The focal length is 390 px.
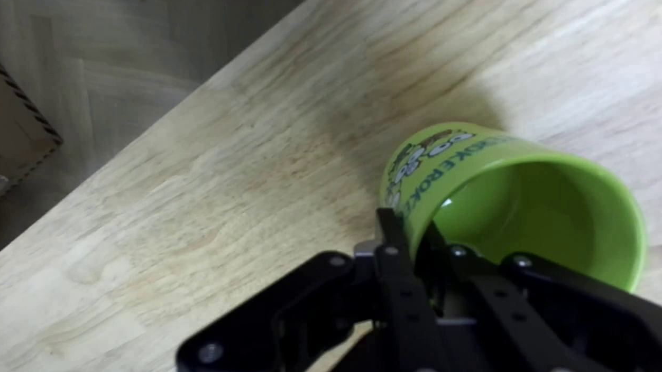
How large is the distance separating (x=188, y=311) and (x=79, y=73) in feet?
3.866

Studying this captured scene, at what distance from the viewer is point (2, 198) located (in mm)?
1492

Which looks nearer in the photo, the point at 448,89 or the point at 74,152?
the point at 448,89

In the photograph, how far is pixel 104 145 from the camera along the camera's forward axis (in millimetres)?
1287

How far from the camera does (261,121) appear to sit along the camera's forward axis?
0.255 metres

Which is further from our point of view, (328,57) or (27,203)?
(27,203)

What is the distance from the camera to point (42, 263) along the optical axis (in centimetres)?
36.4

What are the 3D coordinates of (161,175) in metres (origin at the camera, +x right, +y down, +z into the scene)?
(-0.127, -0.008, 0.291)

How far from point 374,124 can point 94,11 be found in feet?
4.027

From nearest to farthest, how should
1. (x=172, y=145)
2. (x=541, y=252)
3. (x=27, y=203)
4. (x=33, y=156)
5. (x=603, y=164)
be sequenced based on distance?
1. (x=541, y=252)
2. (x=603, y=164)
3. (x=172, y=145)
4. (x=33, y=156)
5. (x=27, y=203)

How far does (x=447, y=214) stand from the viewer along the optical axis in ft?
0.764

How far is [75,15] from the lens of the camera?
3.758ft

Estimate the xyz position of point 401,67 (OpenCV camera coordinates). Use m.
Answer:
(0.040, -0.067, 0.222)

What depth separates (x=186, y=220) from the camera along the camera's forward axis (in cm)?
30.1

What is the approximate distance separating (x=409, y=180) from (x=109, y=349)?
1.237 feet

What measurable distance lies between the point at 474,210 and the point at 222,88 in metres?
0.175

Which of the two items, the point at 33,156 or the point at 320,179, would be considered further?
the point at 33,156

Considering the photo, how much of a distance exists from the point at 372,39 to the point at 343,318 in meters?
0.159

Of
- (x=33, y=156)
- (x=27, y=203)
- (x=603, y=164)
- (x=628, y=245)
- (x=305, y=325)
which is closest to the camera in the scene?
(x=305, y=325)

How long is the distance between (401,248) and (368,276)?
1.6 centimetres

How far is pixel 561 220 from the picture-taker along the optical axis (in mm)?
177

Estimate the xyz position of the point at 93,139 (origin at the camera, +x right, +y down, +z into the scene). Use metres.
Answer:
(-0.783, -0.152, 1.288)

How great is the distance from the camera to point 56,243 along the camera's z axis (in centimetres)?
34.9
